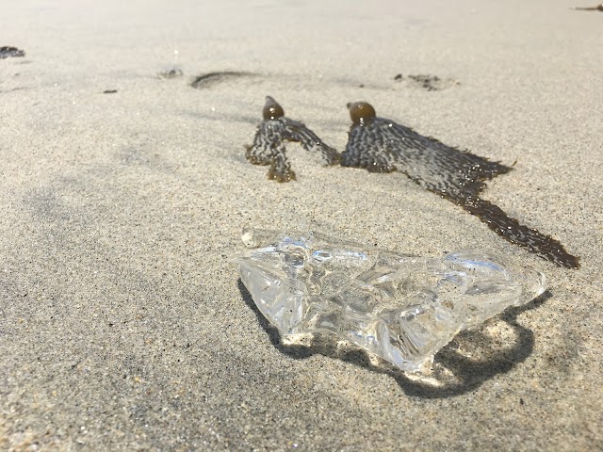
How far is the beach debris at (378, 294) from where the picture was taken, in inches? -> 13.6 in.
